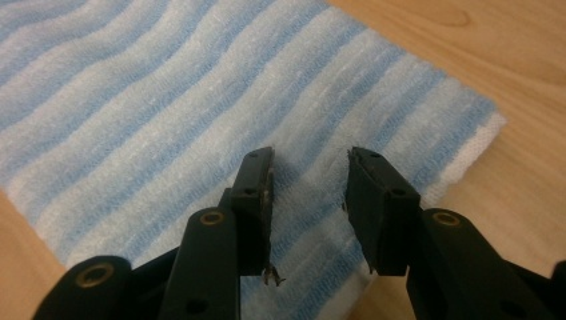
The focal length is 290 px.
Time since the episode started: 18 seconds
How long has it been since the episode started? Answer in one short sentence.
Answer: It has been 18 seconds since the episode started.
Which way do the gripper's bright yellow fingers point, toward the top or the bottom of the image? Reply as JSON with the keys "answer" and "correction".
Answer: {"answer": "toward the top", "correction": "The gripper's fingers are black, not bright yellow."}
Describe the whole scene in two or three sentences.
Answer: A blue and white striped towel lies on a light brown surface with a wood grain pattern. Two black gripper fingers reach in from the bottom of the view, positioned over the towel with a gap between them.
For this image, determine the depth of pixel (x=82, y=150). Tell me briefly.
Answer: Maybe 112 mm.
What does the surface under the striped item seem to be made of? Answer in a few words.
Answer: Wood or wood-look laminate.
